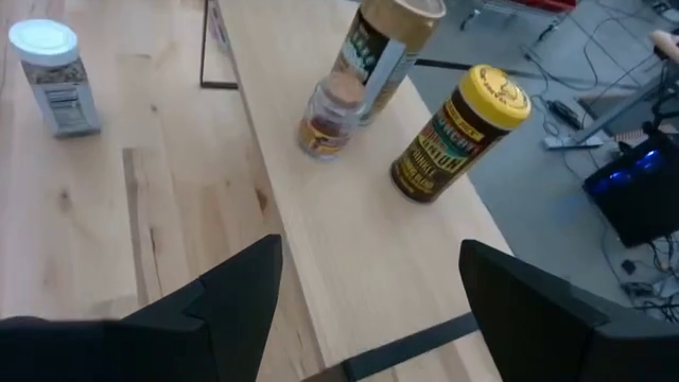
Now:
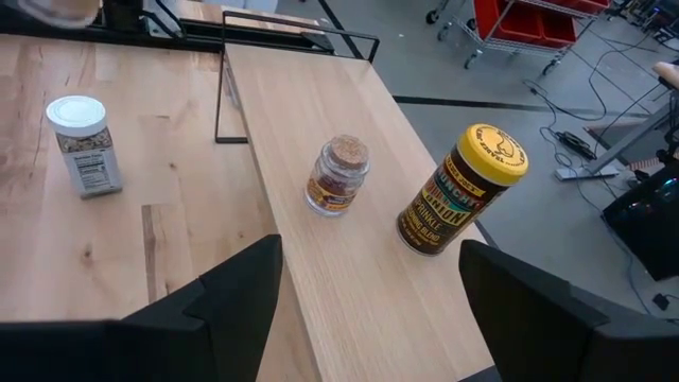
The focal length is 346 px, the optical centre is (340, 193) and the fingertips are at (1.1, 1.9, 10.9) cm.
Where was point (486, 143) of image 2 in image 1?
[489, 83]
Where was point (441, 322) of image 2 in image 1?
[431, 268]
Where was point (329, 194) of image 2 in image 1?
[322, 136]
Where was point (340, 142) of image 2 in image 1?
[335, 79]
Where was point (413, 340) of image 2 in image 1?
[402, 284]
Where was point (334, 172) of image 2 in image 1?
[329, 111]
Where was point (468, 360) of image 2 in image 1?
[453, 304]
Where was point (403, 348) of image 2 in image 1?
[394, 293]
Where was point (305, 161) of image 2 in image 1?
[297, 102]
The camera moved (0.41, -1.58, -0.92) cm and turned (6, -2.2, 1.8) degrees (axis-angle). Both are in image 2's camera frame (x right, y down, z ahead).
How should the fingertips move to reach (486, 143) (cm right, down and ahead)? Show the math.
Same point in image 1: (489, 83)
Lens distortion: small
Without the rotation = (489, 83) rotated by (-6, 2.2, -1.8) degrees = (498, 116)
Shift in y = 116 - 143 = -27 px
Pixels from centre = 116 - 193 = -77 px
Depth = (focal length × move down - pixels from centre × move ahead) / shift = (346 × (-1.58) - (-77) × (-0.92)) / (-27) = (-546.68 - 70.84) / (-27) = -617.52 / (-27) = 22.9 cm
Right of the camera = (x - centre x) × depth / focal length = (486 - 340) × 22.9 / 346 = 9.7 cm
Down from the camera = (y - centre y) × depth / focal length = (143 - 193) × 22.9 / 346 = -3.3 cm
From the fingertips = (right, down, depth) - fingertips = (9.7, -3.3, 22.9) - (1.1, 1.9, 10.9) = (8.6, -5.2, 12.0) cm
Between the fingers? no
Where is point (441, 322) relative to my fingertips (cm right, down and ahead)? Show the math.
Same point in image 1: (431, 268)
Lens distortion: small
Without the rotation = (431, 268) rotated by (-6, 2.2, -1.8) degrees = (451, 305)
Shift in y = 305 - 322 = -17 px
Pixels from centre = 305 - 193 = 112 px
Depth = (focal length × move down - pixels from centre × move ahead) / shift = (346 × (-1.58) - 112 × (-0.92)) / (-17) = (-546.68 - (-103.04)) / (-17) = -443.64 / (-17) = 26.1 cm
Right of the camera = (x - centre x) × depth / focal length = (441 - 340) × 26.1 / 346 = 7.6 cm
Down from the camera = (y - centre y) × depth / focal length = (322 - 193) × 26.1 / 346 = 9.7 cm
From the fingertips = (right, down, depth) - fingertips = (7.6, 9.7, 26.1) - (1.1, 1.9, 10.9) = (6.5, 7.8, 15.2) cm
Between the fingers? no
